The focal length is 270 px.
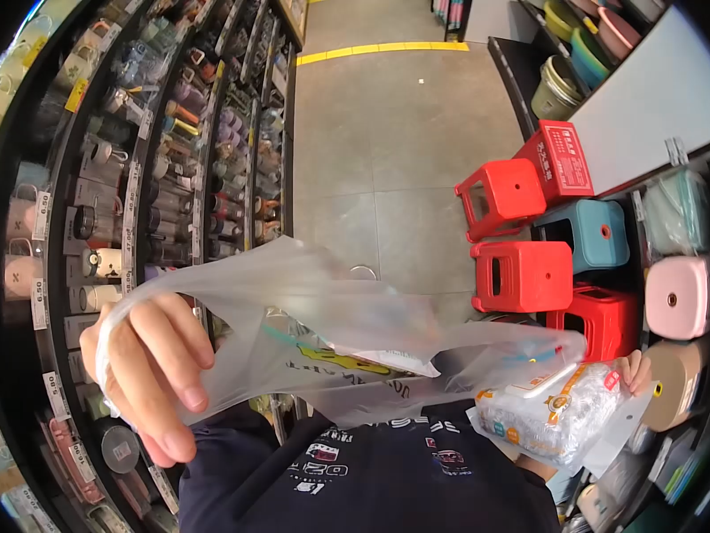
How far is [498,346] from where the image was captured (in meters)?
0.32

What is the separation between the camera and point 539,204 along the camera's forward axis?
41.08 inches

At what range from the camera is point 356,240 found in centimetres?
158.3

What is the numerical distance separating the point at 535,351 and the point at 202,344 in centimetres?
32.8

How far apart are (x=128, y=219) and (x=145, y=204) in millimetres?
77

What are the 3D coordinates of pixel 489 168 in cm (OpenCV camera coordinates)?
(60.3, -44.5, 106.5)

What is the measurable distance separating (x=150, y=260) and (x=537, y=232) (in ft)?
6.00

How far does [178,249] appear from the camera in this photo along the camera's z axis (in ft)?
2.40

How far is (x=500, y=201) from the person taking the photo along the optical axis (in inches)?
42.60

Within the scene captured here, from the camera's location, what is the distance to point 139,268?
1.701 ft

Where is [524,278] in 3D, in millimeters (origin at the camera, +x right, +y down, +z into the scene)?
(646, 42, 897)

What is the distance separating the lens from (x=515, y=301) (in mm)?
941

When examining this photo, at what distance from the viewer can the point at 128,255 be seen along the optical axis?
0.47 metres

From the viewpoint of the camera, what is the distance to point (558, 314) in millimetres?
1073

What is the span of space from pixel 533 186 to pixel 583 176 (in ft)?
0.90

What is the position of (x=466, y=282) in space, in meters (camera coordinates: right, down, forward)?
(0.656, 0.089, 1.512)
